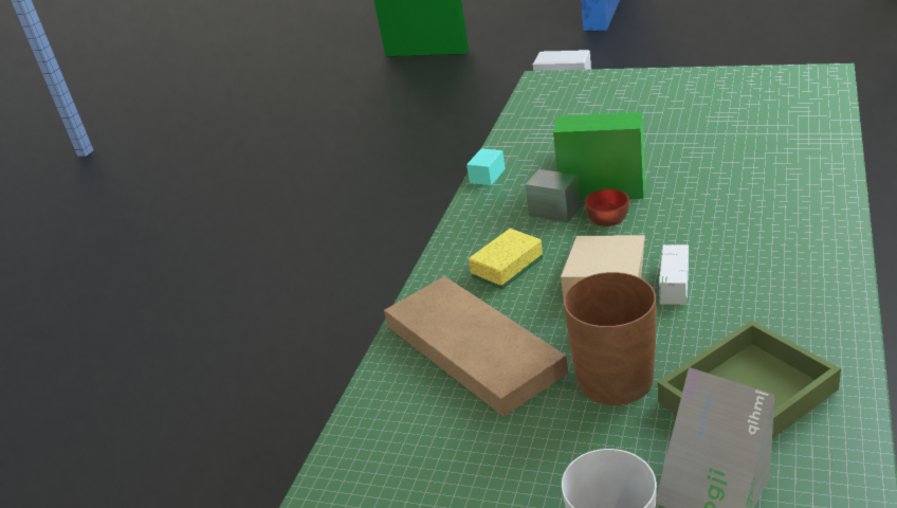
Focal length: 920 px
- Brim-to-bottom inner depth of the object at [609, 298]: 4.2 inches
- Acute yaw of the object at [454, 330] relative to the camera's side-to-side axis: 53°
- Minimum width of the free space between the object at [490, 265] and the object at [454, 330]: 1.7 inches
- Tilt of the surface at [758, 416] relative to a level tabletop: 54°
